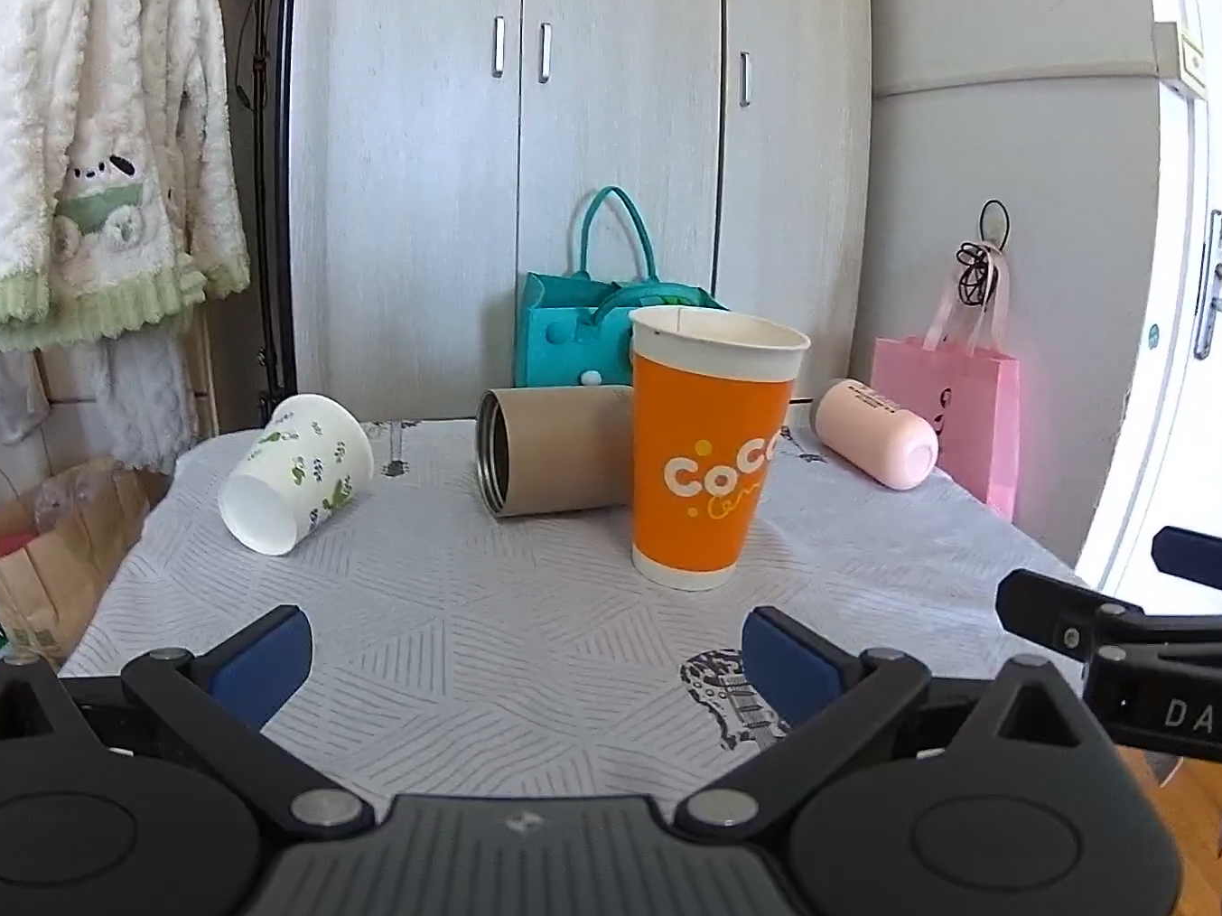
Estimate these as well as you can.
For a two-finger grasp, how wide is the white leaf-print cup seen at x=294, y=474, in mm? 58 millimetres
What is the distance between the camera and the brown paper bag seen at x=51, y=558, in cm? 77 centimetres
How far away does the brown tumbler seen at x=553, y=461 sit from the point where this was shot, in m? 0.37 metres
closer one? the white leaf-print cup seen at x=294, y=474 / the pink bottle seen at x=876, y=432 The white leaf-print cup
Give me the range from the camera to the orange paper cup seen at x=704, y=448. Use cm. 30 centimetres
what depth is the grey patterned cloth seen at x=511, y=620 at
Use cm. 31 centimetres
